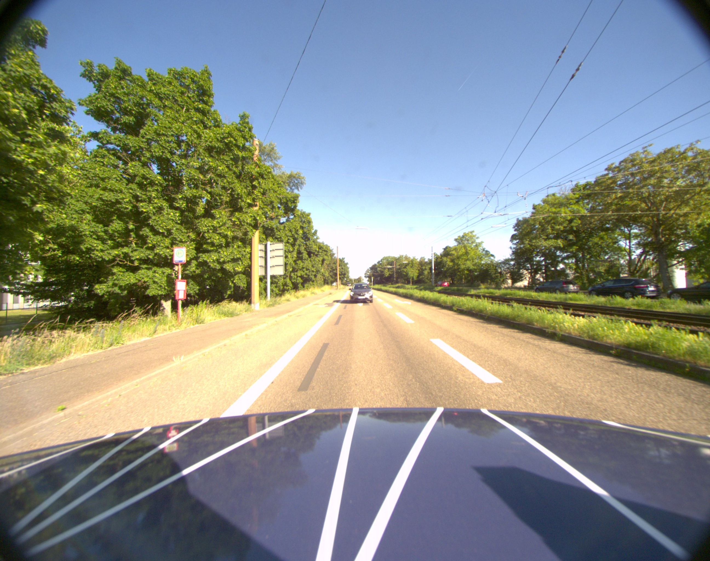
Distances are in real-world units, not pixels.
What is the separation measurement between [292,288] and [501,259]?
4384 centimetres

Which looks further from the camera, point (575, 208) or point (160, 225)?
point (575, 208)

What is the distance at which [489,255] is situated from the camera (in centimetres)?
5751

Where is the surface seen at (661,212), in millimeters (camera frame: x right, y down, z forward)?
(26553, -6164, 21733)

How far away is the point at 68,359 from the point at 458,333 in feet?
32.9

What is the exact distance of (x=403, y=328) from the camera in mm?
8815

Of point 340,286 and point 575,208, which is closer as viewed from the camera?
point 575,208

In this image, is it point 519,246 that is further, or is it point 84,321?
point 519,246

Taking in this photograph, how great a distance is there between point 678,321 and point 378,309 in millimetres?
12005

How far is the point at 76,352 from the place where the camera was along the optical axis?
601 centimetres

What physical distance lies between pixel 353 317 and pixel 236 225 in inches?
300

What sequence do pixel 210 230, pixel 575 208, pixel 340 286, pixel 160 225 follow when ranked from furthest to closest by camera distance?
pixel 340 286 → pixel 575 208 → pixel 210 230 → pixel 160 225

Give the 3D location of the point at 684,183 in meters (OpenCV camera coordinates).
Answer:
(29.27, -8.85, 22.24)

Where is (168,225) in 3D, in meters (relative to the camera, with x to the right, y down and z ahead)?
(-7.92, -2.43, 10.50)

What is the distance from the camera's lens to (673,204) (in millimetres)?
22191

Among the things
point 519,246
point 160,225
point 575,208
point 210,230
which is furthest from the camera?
point 519,246

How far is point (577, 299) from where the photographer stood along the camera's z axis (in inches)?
597

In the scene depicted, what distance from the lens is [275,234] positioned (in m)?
23.7

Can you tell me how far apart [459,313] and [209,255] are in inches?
488

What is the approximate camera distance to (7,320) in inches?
1055

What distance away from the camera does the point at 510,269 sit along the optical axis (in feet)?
144

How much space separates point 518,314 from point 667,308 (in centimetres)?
842

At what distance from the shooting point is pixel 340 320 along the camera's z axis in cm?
1152
